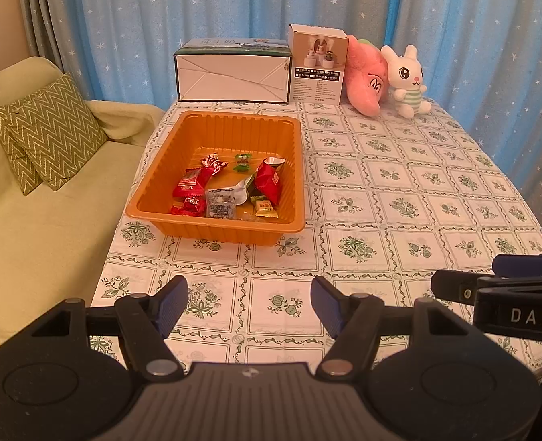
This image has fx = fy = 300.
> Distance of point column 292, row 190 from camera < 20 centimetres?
Nope
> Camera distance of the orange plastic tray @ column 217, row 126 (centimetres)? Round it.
Approx. 51 centimetres
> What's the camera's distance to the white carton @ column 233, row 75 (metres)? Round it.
Approx. 0.64 metres
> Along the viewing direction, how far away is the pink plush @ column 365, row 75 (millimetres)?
Approx. 662 millimetres
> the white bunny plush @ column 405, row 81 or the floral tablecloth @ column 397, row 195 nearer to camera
The floral tablecloth
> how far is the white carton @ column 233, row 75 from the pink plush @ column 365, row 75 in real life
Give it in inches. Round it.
Approx. 13 inches
